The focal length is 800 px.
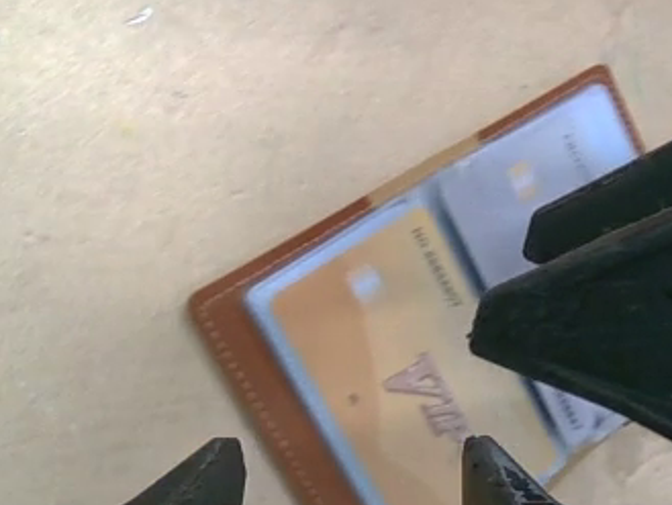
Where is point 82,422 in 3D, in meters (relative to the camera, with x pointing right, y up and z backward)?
(-0.059, -0.040, -0.186)

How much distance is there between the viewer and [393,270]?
221 mm

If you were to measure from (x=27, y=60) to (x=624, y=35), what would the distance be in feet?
0.622

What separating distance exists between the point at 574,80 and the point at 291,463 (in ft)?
0.501

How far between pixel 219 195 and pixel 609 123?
0.422ft

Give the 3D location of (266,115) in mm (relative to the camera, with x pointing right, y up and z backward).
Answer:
(-18, 36, -215)

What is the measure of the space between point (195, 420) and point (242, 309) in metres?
0.030

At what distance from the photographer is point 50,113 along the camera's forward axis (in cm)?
19.3

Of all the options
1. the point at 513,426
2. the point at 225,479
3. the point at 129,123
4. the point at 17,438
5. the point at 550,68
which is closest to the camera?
the point at 225,479

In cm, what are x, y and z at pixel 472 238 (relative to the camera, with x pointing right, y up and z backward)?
(3.9, 0.4, -22.7)

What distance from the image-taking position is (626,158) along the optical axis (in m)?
0.253

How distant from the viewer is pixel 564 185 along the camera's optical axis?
0.243m

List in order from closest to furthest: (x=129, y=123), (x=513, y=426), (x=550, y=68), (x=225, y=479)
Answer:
(x=225, y=479)
(x=129, y=123)
(x=513, y=426)
(x=550, y=68)

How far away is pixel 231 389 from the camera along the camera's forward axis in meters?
0.201

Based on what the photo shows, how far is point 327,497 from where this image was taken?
0.205m

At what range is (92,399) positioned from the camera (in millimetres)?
188

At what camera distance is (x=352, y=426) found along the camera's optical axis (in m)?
0.211

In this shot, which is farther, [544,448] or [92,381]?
[544,448]

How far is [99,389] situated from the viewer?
189 mm

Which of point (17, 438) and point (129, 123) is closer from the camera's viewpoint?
point (17, 438)

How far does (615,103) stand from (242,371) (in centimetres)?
15.2

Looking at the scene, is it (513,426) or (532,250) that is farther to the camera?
(513,426)
